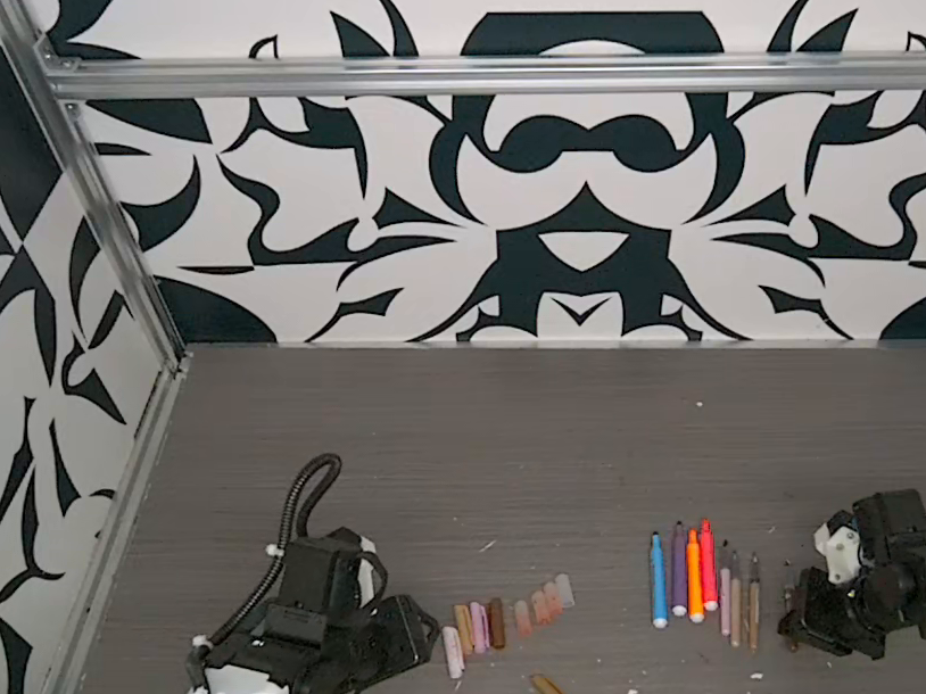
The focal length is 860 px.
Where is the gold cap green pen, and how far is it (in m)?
(545, 688), 0.907 m
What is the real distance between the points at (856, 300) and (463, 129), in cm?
59.5
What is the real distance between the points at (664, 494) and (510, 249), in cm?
38.4
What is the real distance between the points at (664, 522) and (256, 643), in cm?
54.0
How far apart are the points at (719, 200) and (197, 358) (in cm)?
76.1
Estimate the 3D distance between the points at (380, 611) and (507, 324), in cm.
55.9
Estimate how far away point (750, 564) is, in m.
1.007
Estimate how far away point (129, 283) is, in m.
1.165
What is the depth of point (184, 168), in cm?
105.5
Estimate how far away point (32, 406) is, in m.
0.956
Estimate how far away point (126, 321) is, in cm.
117.3
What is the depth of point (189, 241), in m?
1.141
